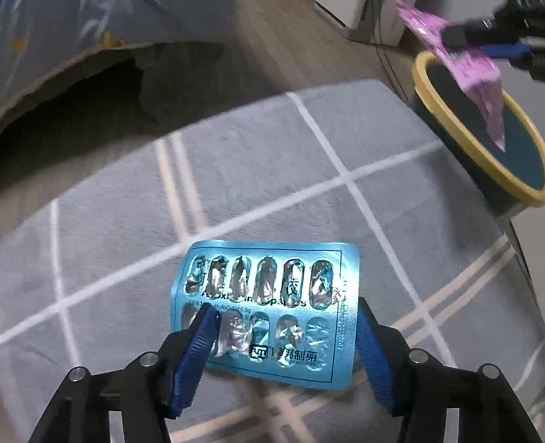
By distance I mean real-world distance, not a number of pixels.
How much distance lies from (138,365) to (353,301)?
0.285ft

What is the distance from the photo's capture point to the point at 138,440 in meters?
0.038

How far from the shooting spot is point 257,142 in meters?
0.212

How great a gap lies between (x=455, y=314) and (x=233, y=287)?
16.6 cm

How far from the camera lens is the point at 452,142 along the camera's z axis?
0.721 feet

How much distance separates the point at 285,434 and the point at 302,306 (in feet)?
0.315

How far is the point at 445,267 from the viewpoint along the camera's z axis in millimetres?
173

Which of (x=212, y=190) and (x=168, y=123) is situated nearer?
(x=212, y=190)

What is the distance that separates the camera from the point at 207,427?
0.124 metres

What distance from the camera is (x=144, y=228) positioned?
176 mm

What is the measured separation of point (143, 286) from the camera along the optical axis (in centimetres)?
15.9

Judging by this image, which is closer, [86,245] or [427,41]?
[427,41]

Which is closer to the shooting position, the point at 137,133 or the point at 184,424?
the point at 184,424

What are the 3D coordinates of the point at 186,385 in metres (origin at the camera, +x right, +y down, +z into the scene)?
(-0.028, 0.051, 0.069)

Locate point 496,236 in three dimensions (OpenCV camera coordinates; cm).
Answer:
(21.2, 1.0, 18.4)

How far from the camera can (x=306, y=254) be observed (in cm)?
12.1

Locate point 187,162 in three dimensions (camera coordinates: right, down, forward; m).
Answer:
(-0.068, -0.048, 0.201)

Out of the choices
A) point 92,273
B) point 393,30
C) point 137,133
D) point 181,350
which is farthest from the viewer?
point 393,30

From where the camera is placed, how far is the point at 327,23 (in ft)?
2.671

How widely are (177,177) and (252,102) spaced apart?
43.5cm

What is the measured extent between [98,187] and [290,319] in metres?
0.189

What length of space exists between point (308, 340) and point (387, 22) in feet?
3.365

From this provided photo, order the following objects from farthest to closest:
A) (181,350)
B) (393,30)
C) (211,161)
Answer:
1. (393,30)
2. (211,161)
3. (181,350)
